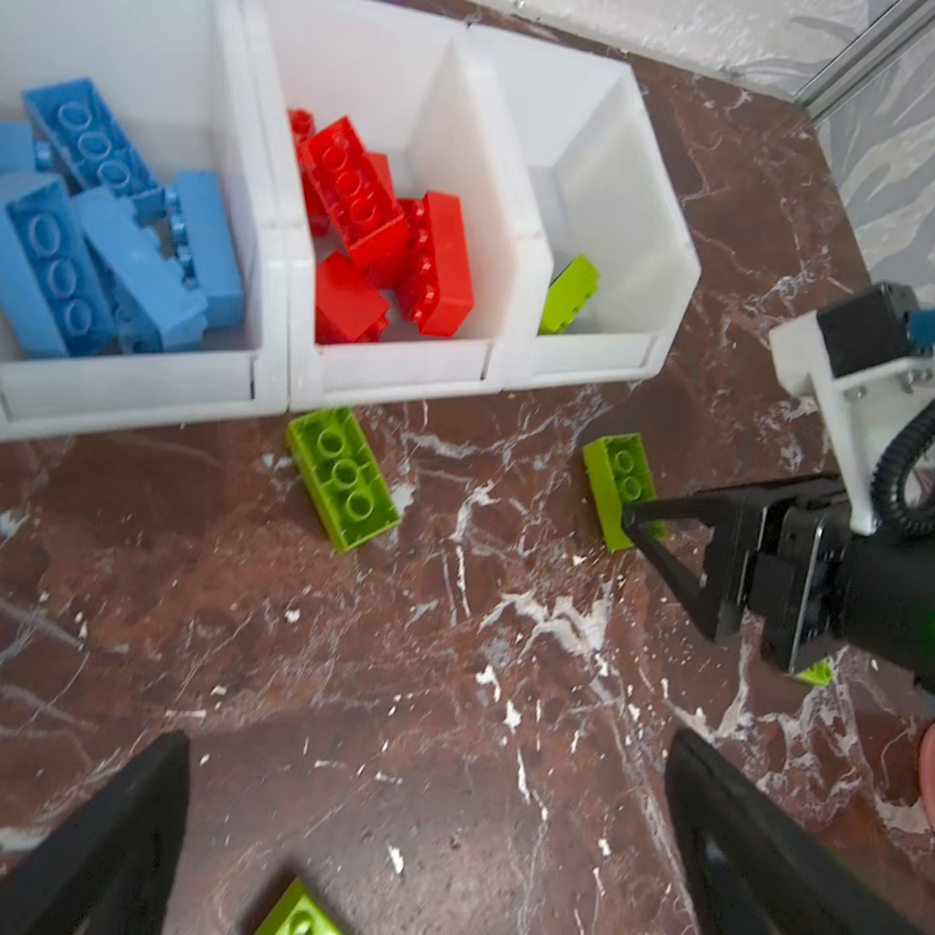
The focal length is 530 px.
For the red lego @ (437, 300), what's the left/right correction for the gripper? Use a full sentence. Measured sideways from the fingers, the position of the red lego @ (437, 300) is 0.009 meters to the right.
Is my end effector aligned on the green lego @ (328, 442) inside 0.02 meters? (Y/N) N.
How far forward until the jaws are level with the green lego @ (328, 442)? Use a full sentence. In the pointing direction, the distance still to close between the jaws and the green lego @ (328, 442) is 0.178 meters.
how far is the red lego @ (437, 300) off the gripper line vertically in the hand cam
Use a full sentence. Relative to where the jaws point in the wrist view, the red lego @ (437, 300) is 0.039 meters up.
